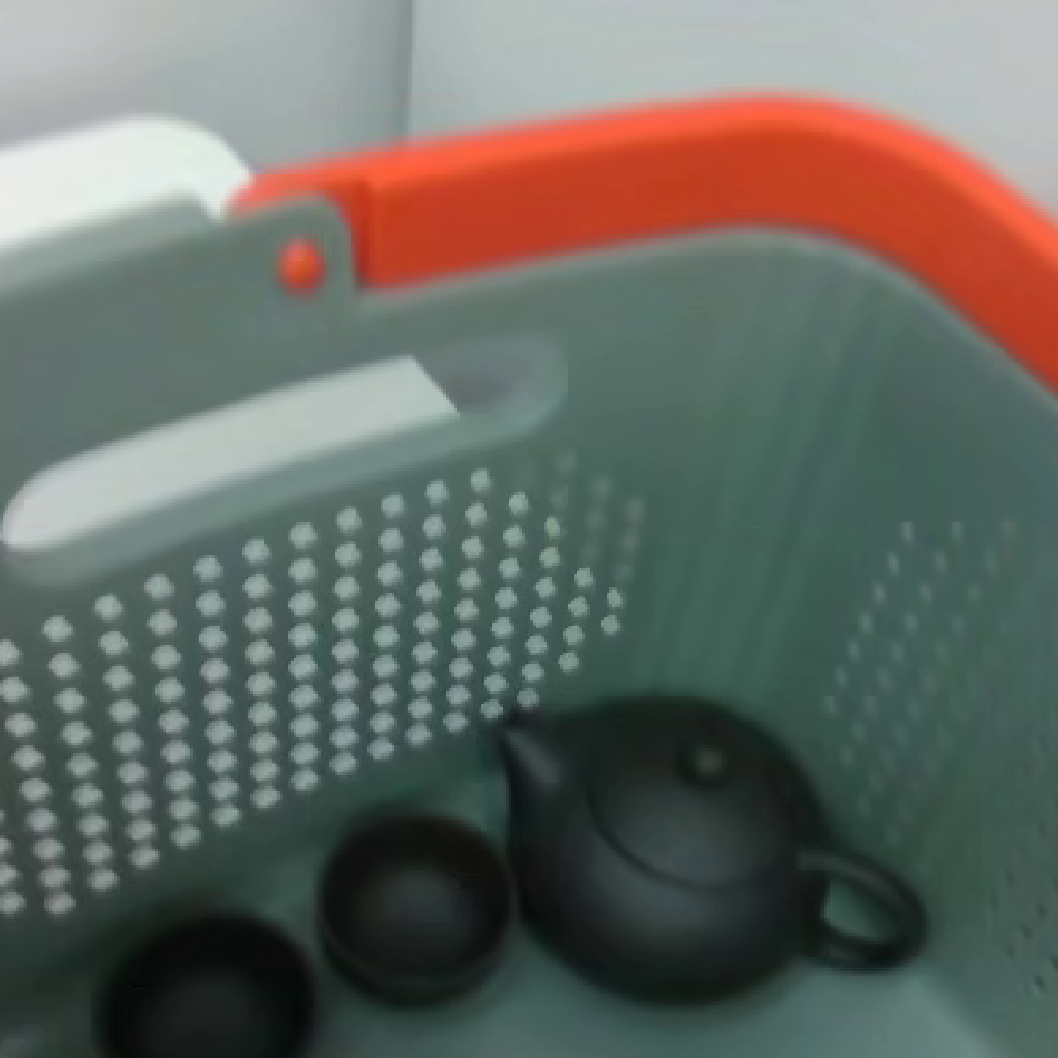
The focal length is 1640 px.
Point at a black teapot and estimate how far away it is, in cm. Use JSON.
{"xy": [675, 863], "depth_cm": 38.7}
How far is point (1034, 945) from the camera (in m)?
0.392
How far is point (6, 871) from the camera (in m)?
0.346
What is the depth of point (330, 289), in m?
0.292
